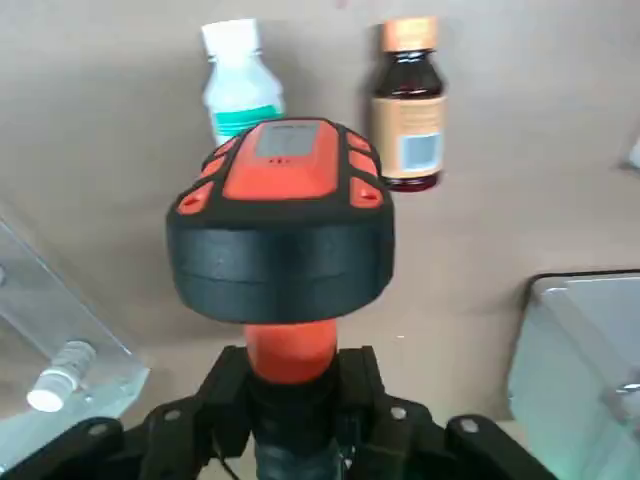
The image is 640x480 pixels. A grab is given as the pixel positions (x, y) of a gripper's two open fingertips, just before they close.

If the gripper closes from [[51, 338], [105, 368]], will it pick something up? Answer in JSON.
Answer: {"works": false, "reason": "misses"}

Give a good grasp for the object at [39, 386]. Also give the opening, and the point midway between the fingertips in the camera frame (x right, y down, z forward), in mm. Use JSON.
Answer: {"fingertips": [[37, 359], [92, 384]], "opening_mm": 51, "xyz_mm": [-231, 115, 344]}

